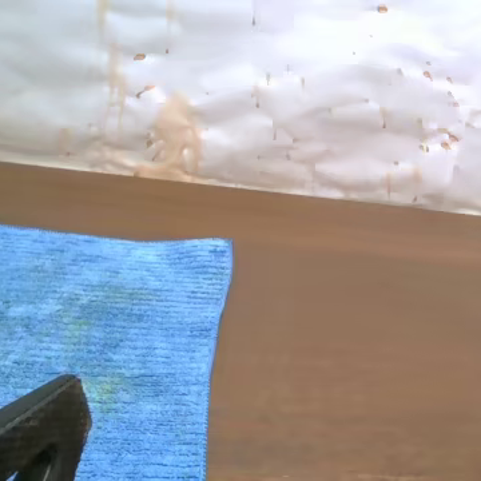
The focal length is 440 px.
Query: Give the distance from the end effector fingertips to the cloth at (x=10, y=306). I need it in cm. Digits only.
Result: 33.9
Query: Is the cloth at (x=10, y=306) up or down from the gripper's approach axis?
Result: down
